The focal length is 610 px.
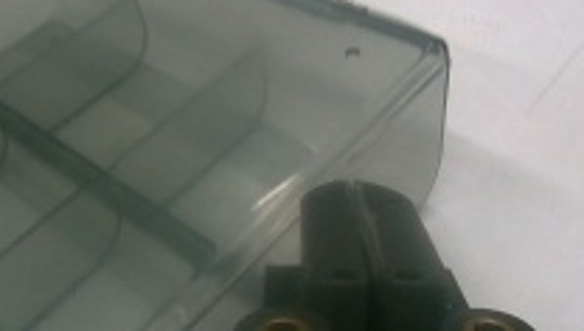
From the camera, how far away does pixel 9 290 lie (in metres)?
0.16

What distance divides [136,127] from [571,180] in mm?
133

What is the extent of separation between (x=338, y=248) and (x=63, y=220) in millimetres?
117

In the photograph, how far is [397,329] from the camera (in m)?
0.08

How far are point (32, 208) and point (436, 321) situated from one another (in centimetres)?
14.3

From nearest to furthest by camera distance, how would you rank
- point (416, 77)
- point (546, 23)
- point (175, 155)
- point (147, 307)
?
point (416, 77), point (147, 307), point (175, 155), point (546, 23)

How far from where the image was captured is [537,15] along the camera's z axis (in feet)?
0.71

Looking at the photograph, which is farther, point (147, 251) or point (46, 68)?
point (46, 68)

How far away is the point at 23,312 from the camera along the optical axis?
0.16 m

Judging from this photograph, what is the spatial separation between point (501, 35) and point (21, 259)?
6.63 inches

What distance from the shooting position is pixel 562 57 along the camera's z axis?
0.20 m

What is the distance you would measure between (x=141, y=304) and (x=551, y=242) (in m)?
0.10

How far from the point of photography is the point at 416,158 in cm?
14.8

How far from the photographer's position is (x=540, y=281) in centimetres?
14.4

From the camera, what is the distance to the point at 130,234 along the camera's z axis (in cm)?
17.1

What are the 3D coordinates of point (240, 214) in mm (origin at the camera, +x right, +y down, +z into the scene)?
(-14, 14, 171)

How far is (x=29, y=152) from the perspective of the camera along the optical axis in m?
0.20

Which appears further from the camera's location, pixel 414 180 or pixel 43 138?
pixel 43 138

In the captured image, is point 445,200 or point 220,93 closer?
point 445,200

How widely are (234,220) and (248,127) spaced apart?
36 mm

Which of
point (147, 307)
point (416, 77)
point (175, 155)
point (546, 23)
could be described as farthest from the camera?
point (546, 23)

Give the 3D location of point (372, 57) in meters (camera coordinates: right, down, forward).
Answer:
(0.020, -0.026, 0.151)

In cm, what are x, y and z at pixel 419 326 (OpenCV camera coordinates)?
(1.6, 2.0, 7.6)
